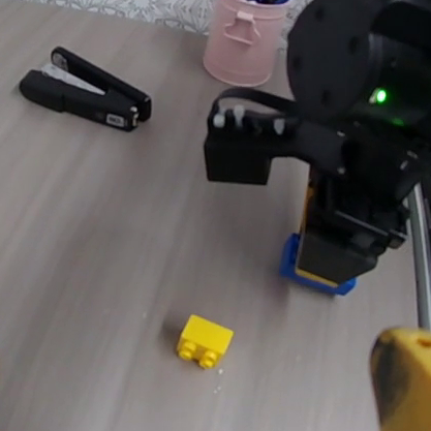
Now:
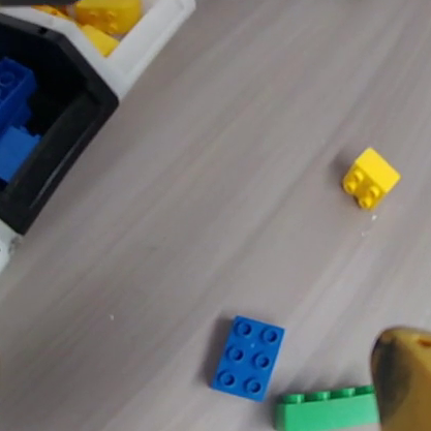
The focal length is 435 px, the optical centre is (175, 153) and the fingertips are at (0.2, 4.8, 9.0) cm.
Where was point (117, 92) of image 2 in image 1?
out of view
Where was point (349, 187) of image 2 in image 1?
[185, 355]
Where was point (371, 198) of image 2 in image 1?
[210, 361]
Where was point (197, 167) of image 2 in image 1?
[32, 382]
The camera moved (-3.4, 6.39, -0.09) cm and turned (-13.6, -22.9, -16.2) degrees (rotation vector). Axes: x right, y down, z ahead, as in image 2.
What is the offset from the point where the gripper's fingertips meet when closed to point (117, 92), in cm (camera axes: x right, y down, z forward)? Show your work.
Match in image 1: out of view, so can't triangulate
Depth ≈ 31.2 cm
Right of the camera = (x - centre x) · depth / focal length = (117 - 175) · 31.2 / 435 = -4.2 cm
Down from the camera = (y - centre y) · depth / focal length = (92 - 153) · 31.2 / 435 = -4.4 cm
From the fingertips = (right, down, depth) - fingertips = (-4.2, -4.4, 31.2) - (0.2, 4.8, 9.0) = (-4.4, -9.2, 22.2) cm
Between the fingers? no
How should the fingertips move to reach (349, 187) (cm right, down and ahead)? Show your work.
Match in image 1: (185, 355)
Lens distortion: too large to triangulate
Depth ≈ 29.5 cm
Right of the camera ≈ 12.6 cm
Down from the camera ≈ 2.5 cm
From the fingertips = (right, down, depth) - fingertips = (12.6, 2.5, 29.5) - (0.2, 4.8, 9.0) = (12.4, -2.3, 20.5) cm
Between the fingers? no
